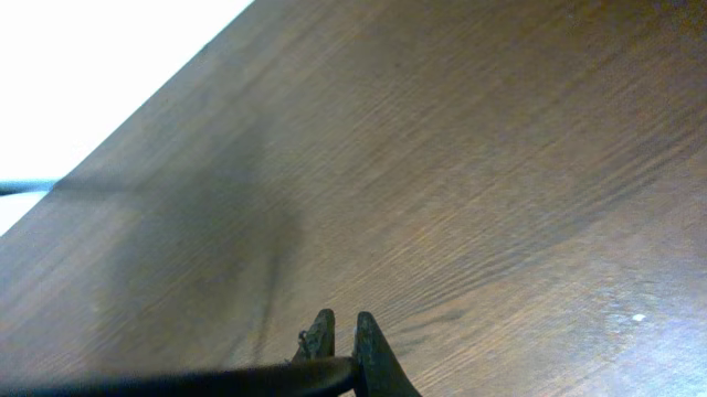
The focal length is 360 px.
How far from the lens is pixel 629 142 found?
0.868 feet

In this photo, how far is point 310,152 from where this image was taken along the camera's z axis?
0.36 metres

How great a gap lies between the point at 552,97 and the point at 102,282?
1.654 ft

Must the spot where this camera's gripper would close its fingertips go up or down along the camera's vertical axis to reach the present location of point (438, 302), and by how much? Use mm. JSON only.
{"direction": "down", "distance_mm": 48}

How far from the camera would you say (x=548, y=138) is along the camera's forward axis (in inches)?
11.22

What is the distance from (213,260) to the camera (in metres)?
0.37

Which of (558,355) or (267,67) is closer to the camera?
(558,355)

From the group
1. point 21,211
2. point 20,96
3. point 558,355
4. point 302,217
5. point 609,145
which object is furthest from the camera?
point 21,211

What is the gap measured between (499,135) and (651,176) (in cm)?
10.8

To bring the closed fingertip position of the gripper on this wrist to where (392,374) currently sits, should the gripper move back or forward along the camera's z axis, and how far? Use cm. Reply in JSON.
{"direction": "back", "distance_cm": 3.3}

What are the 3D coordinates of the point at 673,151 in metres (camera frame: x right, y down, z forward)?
(0.231, -0.033, 0.254)

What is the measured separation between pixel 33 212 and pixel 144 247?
0.739ft

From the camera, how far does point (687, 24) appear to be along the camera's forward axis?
27.2 cm

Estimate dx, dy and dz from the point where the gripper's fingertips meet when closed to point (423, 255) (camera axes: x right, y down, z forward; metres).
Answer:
(0.060, 0.013, 0.200)

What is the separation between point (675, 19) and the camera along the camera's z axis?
275 millimetres

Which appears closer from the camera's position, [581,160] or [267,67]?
[581,160]

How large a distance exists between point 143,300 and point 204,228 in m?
0.10

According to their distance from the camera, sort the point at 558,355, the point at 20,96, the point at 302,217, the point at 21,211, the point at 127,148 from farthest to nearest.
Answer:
the point at 21,211, the point at 127,148, the point at 20,96, the point at 302,217, the point at 558,355

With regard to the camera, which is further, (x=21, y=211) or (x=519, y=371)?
(x=21, y=211)

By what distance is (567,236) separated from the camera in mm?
263

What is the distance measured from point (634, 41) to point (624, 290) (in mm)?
196

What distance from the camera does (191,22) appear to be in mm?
423

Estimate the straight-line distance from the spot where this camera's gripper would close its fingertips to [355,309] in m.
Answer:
0.22

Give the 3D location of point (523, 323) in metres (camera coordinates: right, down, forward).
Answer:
(0.125, 0.092, 0.258)

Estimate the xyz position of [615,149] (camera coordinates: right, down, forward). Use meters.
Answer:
(0.199, -0.036, 0.266)

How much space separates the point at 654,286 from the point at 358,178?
0.23m

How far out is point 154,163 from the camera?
0.43 m
